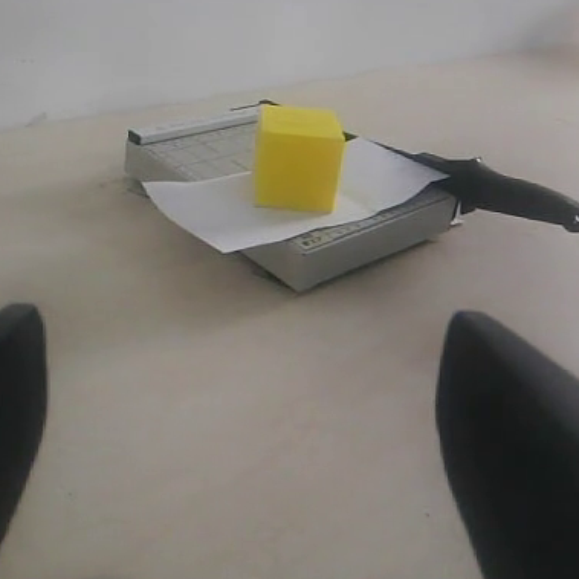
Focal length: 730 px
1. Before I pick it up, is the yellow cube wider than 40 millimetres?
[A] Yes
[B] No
[A]
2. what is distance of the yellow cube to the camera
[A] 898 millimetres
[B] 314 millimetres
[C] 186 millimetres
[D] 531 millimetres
[D]
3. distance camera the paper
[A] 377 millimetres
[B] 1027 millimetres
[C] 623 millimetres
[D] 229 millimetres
[C]
